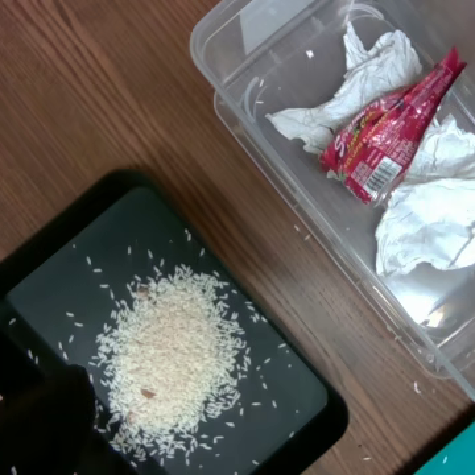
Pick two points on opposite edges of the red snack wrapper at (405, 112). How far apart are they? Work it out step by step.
True size ≈ 13.0 cm
Edges: (344, 185), (457, 51)
Size in pixels = √((457 - 344)² + (185 - 51)²) = 175 px
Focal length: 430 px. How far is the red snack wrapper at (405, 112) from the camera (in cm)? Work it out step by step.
Depth = focal length · true size / size in pixels = 430 · 13.0 / 175 = 31.9 cm
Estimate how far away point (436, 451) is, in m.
0.386
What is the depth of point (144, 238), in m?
0.353
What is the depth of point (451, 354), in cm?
38.4
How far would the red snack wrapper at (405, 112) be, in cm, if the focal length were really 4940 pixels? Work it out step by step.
Depth = focal length · true size / size in pixels = 4940 · 13.0 / 175 = 367.0 cm
